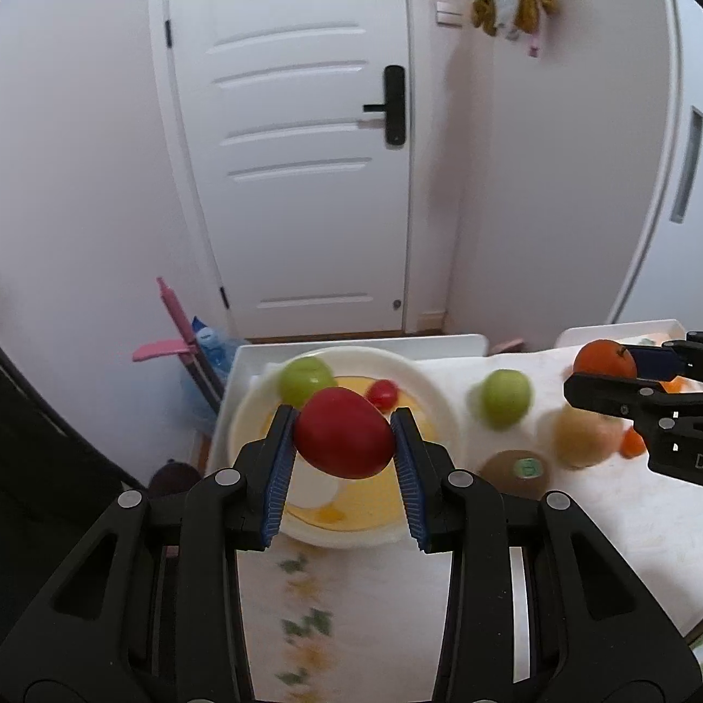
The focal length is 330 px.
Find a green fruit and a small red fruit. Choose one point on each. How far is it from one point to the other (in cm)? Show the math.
Green fruit: at (303, 377), depth ≈ 28.6 cm
Small red fruit: at (342, 435), depth ≈ 10.4 cm
Difference in the image plane ≈ 3.6 cm
Depth difference = 28.6 - 10.4 = 18.2 cm
Total distance = √(difference in the image plane² + depth difference²) = √(3.6² + 18.2²) = 18.6 cm
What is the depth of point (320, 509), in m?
0.24
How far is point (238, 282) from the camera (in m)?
1.29
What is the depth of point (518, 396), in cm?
26.9
